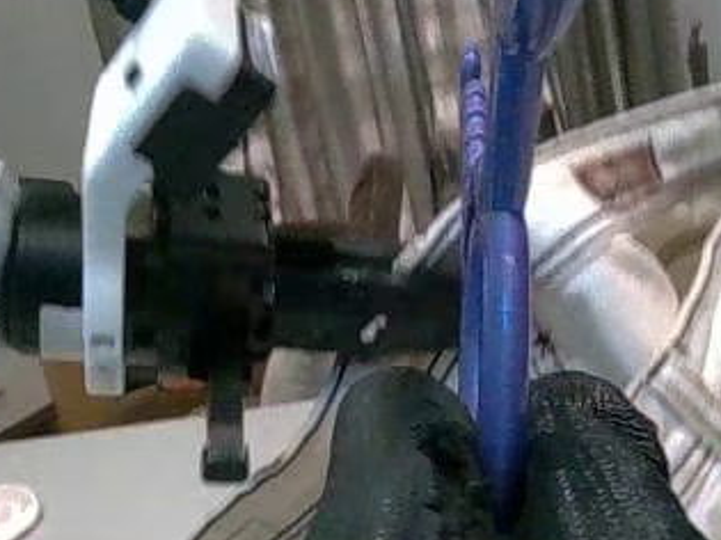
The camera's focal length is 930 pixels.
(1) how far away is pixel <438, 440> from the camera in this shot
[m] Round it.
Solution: 0.08
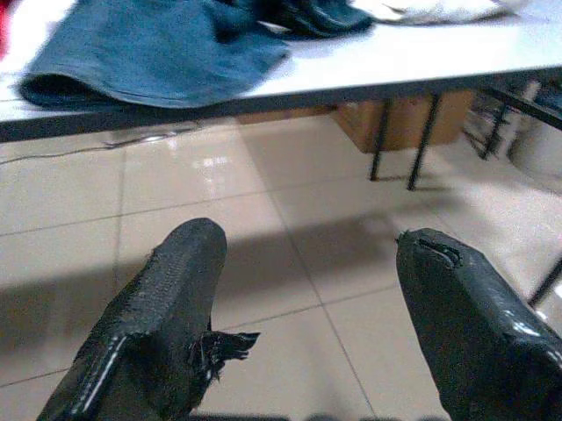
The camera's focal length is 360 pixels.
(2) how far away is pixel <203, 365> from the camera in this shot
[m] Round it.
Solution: 0.07
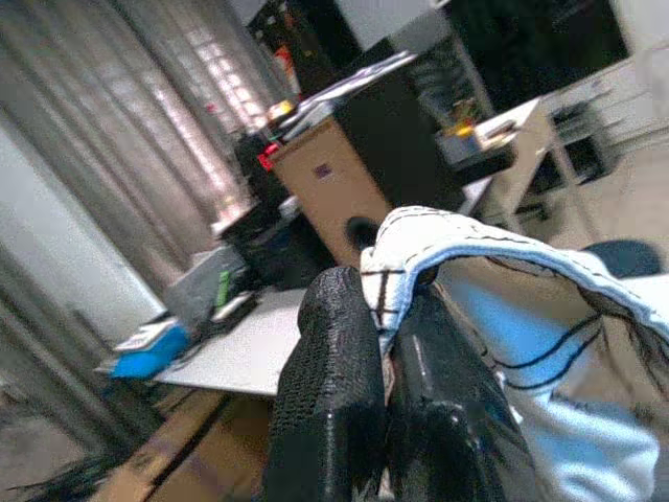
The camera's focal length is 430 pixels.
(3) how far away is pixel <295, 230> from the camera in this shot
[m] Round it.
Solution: 1.02
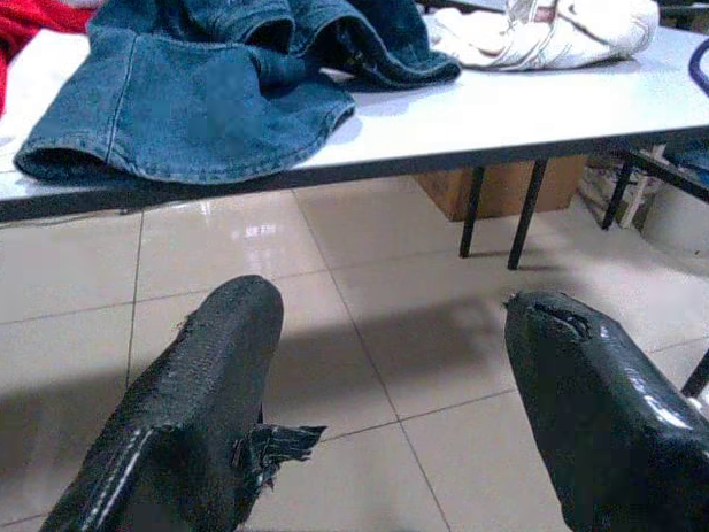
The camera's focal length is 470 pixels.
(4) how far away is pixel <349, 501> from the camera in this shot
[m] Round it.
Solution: 0.85
